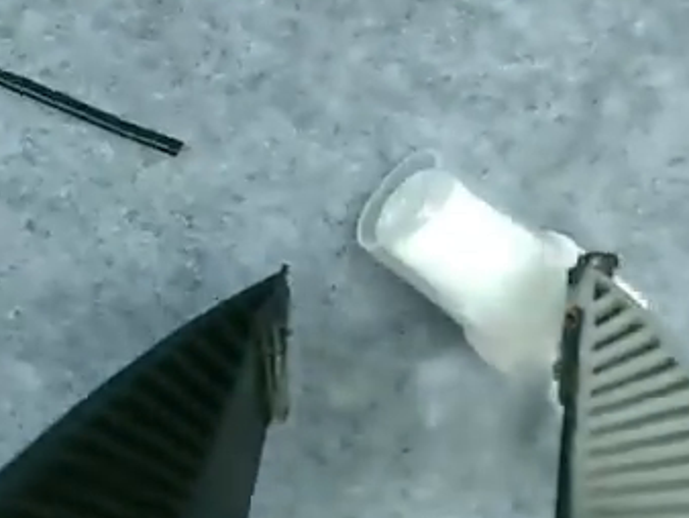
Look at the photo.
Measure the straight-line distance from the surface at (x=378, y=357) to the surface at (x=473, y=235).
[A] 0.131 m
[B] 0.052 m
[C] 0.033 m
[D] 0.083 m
[C] 0.033 m
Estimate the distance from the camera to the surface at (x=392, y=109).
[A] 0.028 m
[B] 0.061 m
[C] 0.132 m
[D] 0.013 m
[C] 0.132 m
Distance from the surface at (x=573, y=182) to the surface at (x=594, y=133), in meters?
0.009 m.
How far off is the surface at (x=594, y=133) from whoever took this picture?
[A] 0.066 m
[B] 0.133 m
[B] 0.133 m
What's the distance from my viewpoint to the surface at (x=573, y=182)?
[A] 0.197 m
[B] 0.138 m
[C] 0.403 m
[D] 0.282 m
[B] 0.138 m
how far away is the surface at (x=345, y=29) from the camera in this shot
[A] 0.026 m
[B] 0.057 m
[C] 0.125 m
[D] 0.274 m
[C] 0.125 m
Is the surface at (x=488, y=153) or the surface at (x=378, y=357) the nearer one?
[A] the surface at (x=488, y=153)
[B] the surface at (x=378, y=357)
[A] the surface at (x=488, y=153)
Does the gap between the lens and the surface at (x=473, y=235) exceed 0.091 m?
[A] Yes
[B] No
[A] Yes
